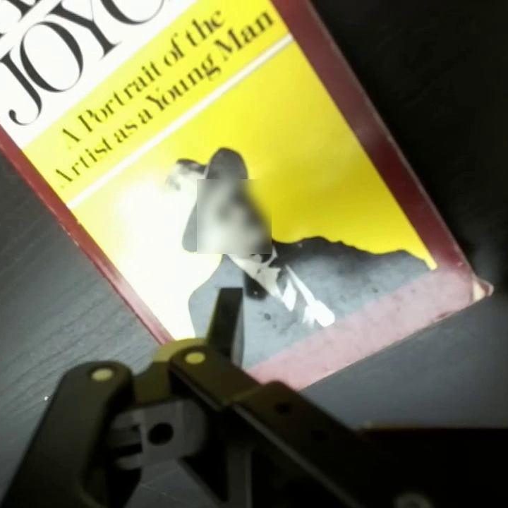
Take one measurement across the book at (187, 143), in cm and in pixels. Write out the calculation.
Real span ≈ 11.2 cm
Edges: (72, 238), (326, 30)
Span in the image = √((326 − 72)² + (238 − 30)²) = 328 px
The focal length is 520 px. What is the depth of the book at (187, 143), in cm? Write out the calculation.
Distance = focal length × real span ÷ span in the image = 520 × 11.2 ÷ 328 = 17.8 cm
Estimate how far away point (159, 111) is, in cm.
16.5
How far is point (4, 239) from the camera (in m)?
0.195
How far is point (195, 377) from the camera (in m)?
0.108
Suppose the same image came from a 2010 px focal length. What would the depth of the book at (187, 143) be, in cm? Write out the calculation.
Distance = focal length × real span ÷ span in the image = 2010 × 11.2 ÷ 328 = 68.6 cm
